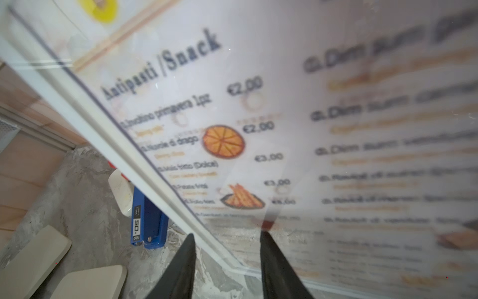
<question>With sorted(objs, key=lambda o: -o.x), would the blue stapler near [147, 220] appear before or after a detection at the image's centre column?</question>
<answer>after</answer>
<question>If something struck the tray near [77, 103] on its left as seen in the photo, would the tray near [77, 103] move toward the edge or the middle of the frame?</question>
<answer>the middle</answer>
<question>A puck slides from the tray near [77, 103] horizontally toward the right border of the image. Will it go over the image's central vertical line?</question>
<answer>yes</answer>
